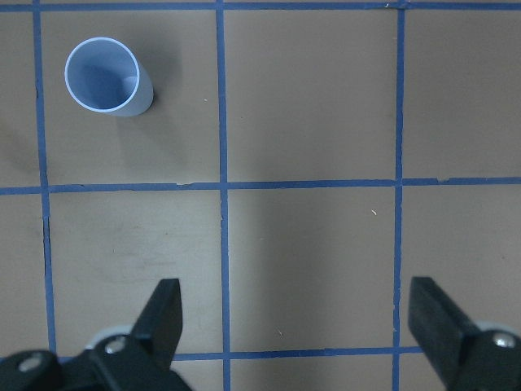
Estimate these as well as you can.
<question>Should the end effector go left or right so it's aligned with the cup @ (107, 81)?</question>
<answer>Should be left.</answer>
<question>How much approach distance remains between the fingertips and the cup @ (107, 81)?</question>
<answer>About 35cm.</answer>
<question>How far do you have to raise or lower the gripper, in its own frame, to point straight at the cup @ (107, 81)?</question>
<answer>Move 11cm up.</answer>
